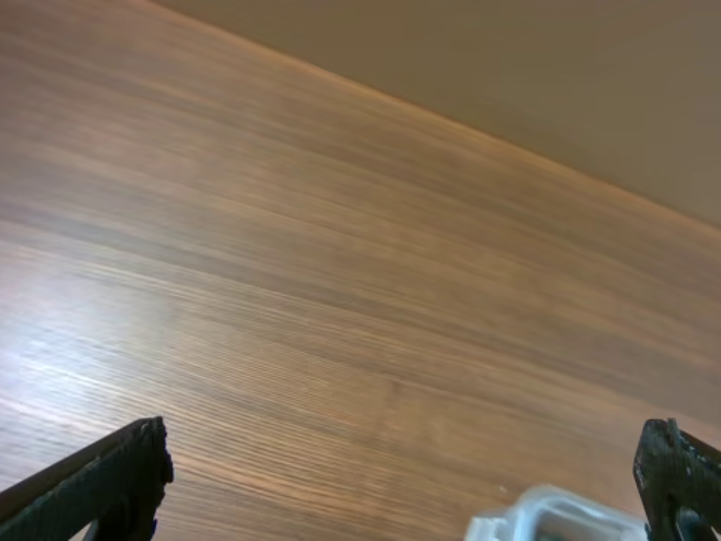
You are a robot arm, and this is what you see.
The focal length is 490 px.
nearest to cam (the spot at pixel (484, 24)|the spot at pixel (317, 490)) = spot at pixel (317, 490)
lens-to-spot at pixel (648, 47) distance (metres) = 0.378
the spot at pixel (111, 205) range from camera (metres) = 0.399
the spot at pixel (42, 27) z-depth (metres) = 0.466
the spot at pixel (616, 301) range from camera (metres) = 0.444
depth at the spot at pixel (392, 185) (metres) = 0.456
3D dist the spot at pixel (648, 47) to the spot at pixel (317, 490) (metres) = 0.427
